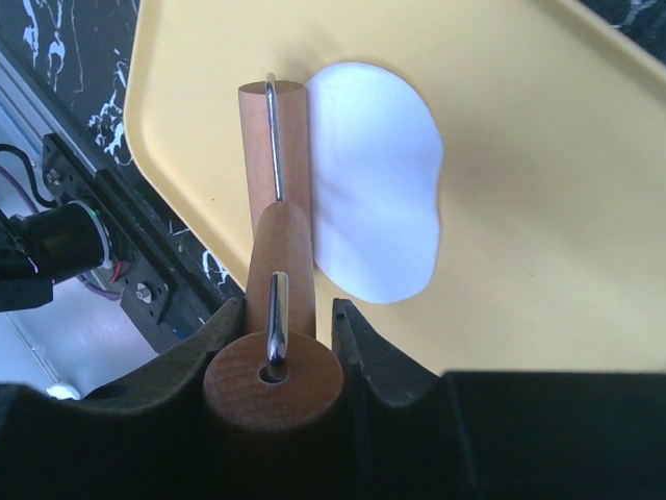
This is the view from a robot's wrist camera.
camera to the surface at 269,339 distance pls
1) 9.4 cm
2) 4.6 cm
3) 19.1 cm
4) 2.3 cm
1
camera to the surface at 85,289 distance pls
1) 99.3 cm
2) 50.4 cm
2
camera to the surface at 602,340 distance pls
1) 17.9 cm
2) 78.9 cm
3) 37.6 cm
1
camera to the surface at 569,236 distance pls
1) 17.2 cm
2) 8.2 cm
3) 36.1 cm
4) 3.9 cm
1
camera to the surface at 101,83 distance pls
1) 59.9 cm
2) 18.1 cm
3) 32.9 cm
3
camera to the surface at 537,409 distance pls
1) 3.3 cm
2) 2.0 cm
1
